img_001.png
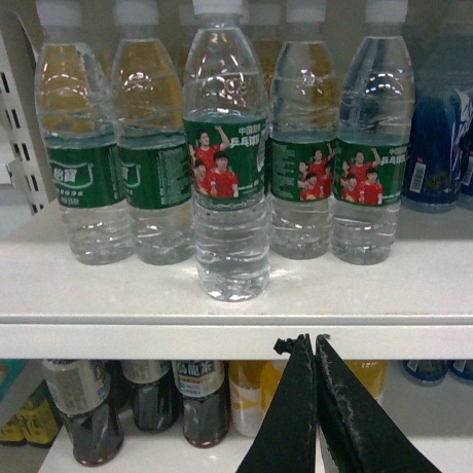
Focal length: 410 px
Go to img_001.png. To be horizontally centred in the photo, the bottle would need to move right.
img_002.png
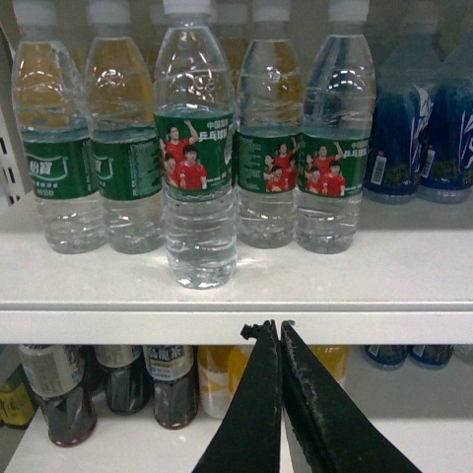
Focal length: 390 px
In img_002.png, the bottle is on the left.
